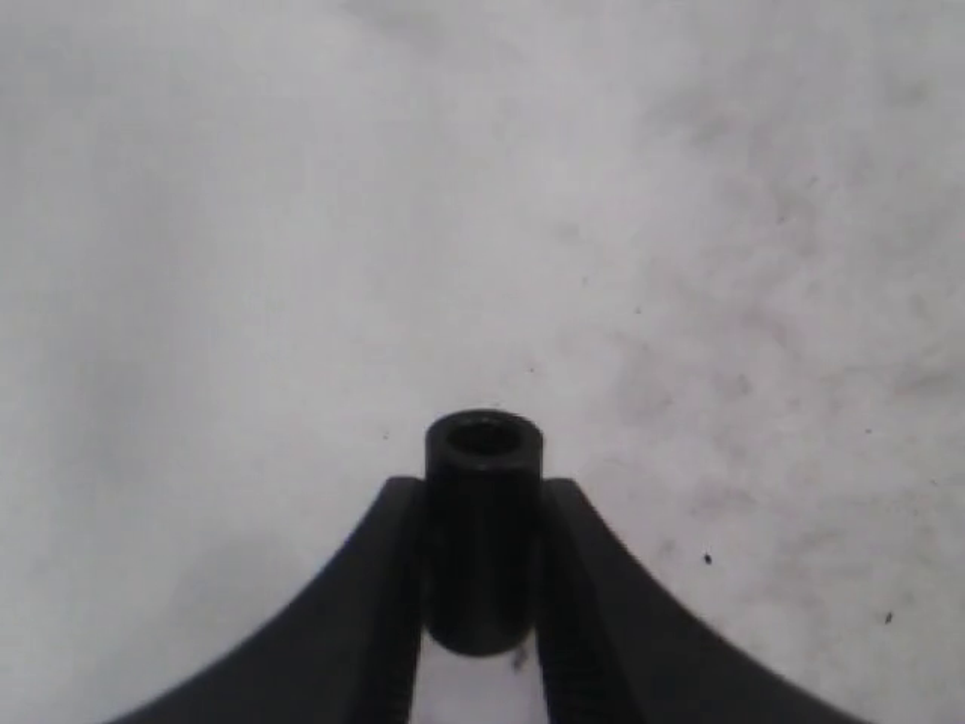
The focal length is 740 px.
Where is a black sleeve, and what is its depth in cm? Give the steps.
Position in the image: (484, 519)
Edges: (484, 409), (484, 656)
Size in the image = 656 - 409 = 247 px
Physical size: about 3.7 cm
Distance from the camera = focal length * physical size / size in the image = 740 * 3.7 / 247 = 11.1 cm
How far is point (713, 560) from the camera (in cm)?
17.6
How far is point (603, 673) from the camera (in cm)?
7.0
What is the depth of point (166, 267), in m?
0.169
